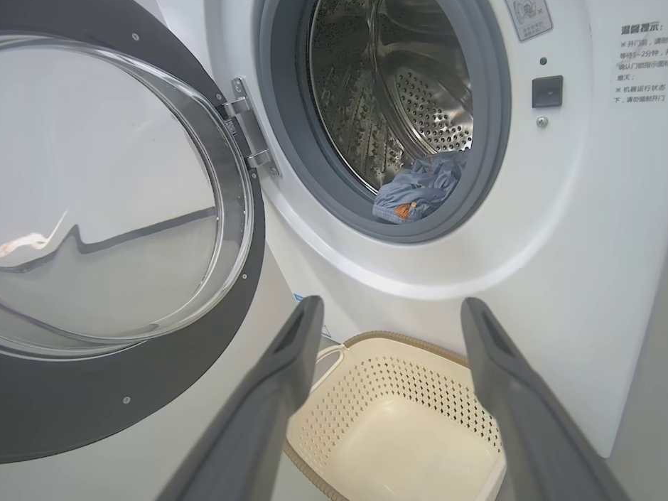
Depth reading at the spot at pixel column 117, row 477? roughly 63.2 centimeters
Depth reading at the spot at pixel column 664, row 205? roughly 22.3 centimeters
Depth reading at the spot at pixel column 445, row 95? roughly 68.6 centimeters
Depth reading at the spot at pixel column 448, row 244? roughly 41.1 centimeters
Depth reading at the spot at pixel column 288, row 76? roughly 49.7 centimeters
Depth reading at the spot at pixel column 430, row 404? roughly 55.0 centimeters
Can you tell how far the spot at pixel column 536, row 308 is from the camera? roughly 34.4 centimeters
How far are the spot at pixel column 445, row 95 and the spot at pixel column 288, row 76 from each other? roughly 34.2 centimeters
